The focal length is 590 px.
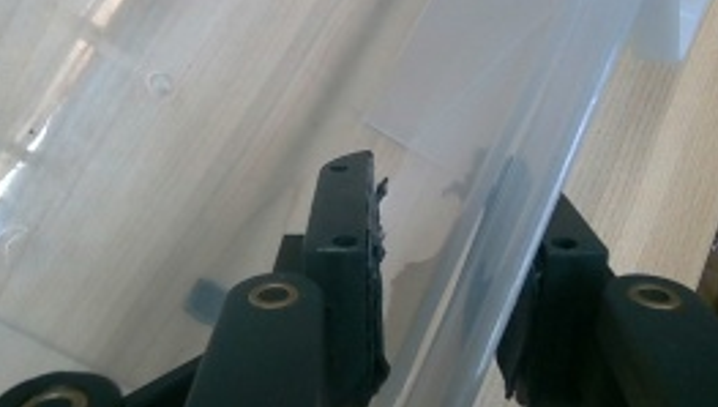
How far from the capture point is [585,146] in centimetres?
18.5

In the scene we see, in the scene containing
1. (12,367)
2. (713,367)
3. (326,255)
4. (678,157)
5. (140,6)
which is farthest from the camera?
(678,157)

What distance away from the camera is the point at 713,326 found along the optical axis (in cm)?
6.8

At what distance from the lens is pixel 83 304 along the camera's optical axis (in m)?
0.152

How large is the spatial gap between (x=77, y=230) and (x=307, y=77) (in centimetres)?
7.4

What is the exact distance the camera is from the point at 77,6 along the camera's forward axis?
16.5cm

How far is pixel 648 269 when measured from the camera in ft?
0.592

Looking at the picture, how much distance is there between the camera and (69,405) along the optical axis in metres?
0.062

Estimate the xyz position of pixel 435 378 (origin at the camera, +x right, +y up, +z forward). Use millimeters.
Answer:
(11, -25, 85)

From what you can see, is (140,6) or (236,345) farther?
(140,6)

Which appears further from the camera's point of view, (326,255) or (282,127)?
(282,127)

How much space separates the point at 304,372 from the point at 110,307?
0.107 meters

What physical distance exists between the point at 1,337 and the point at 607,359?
0.141 m

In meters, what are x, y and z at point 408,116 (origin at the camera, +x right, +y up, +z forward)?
(0.015, 0.026, 0.175)

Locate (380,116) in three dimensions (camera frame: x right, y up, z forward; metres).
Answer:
(0.007, 0.026, 0.174)

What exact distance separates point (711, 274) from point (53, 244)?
0.194 m

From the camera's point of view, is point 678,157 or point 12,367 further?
point 678,157

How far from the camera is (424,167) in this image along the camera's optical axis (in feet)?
0.568

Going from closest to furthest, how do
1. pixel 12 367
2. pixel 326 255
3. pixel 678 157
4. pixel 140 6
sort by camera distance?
pixel 326 255 → pixel 12 367 → pixel 140 6 → pixel 678 157

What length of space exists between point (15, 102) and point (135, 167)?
35 mm

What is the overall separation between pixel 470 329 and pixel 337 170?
0.136ft

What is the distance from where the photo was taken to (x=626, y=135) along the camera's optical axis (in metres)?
0.187

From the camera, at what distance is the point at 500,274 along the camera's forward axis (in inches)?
3.24
